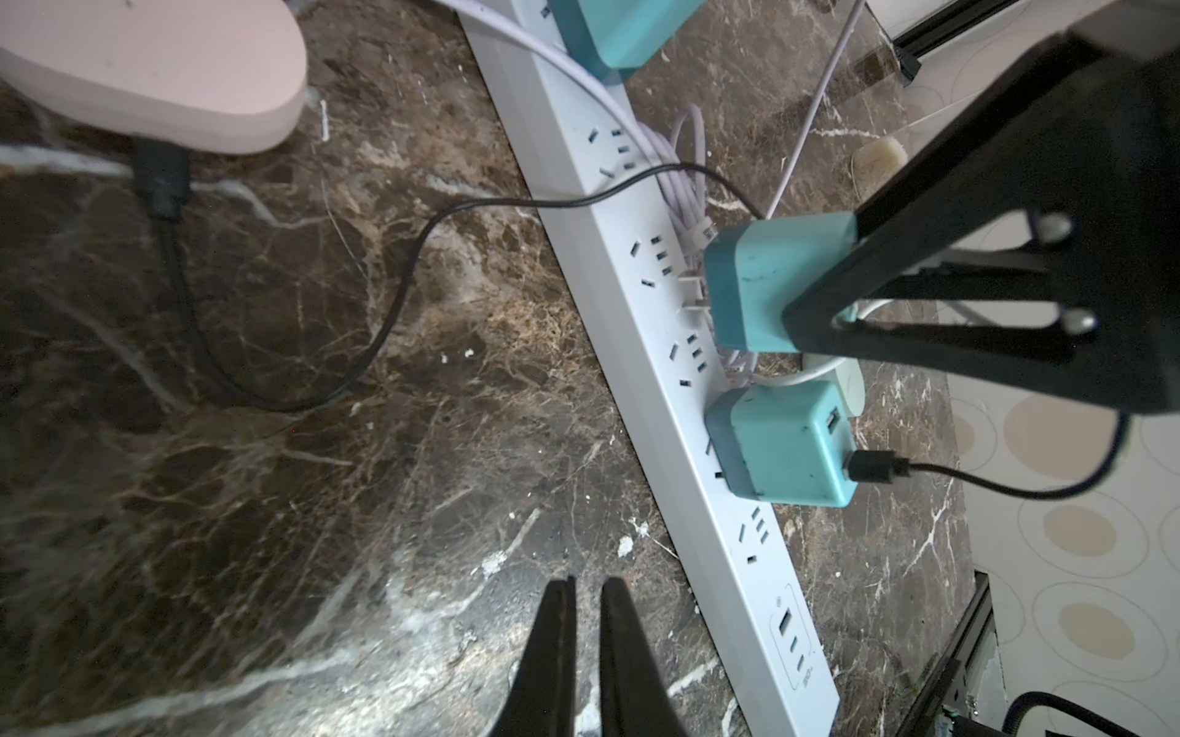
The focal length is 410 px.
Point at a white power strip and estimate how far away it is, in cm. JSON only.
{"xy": [620, 259], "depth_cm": 15.9}
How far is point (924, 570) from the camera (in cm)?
42.3
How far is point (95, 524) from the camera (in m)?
0.09
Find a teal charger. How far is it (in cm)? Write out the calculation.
Position in the image: (780, 431)
Edge pixels: (777, 386), (785, 503)
Size in the image = sqrt((785 - 777)^2 + (503 - 386)^2) = 117 px
Actual size ≈ 4.4 cm
Depth = focal length * actual size / size in the image = 410 * 4.4 / 117 = 15.4 cm
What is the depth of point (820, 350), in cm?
13.4
